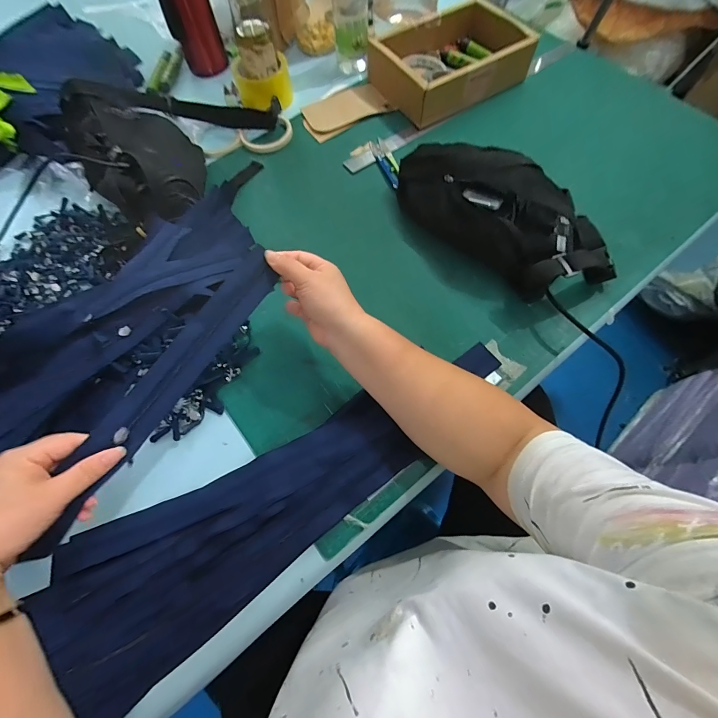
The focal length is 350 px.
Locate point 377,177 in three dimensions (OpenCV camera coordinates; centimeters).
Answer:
(2.9, -28.7, 55.8)

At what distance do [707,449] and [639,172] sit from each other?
62.7 centimetres

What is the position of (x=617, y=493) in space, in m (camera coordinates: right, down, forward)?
(0.181, 0.094, 0.246)

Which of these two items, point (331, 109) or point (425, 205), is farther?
point (331, 109)

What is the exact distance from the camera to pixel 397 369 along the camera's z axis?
0.342 m

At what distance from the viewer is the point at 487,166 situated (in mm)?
473

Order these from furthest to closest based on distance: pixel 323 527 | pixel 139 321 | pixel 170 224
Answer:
pixel 170 224, pixel 139 321, pixel 323 527

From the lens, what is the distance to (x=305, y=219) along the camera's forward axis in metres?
0.545

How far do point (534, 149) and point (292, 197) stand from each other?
1.536 feet

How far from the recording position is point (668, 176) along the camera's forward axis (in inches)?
21.06

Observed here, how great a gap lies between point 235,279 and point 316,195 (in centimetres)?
27.4

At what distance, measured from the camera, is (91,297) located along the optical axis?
0.424 m

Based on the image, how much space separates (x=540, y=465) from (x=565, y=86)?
0.688m

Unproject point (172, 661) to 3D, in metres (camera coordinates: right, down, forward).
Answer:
(-0.176, 0.286, 0.333)

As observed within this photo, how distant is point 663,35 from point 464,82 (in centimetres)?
107.3

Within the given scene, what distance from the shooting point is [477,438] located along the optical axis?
0.333 meters

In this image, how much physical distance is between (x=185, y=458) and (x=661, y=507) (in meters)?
0.440

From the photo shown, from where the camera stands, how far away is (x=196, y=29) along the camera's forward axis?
63.0cm

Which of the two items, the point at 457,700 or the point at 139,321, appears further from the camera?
the point at 139,321

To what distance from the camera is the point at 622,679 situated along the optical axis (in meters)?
0.170

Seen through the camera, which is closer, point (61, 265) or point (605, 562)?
point (605, 562)

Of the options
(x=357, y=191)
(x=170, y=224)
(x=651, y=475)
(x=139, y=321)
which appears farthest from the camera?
(x=651, y=475)

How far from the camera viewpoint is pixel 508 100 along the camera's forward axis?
65.0 cm
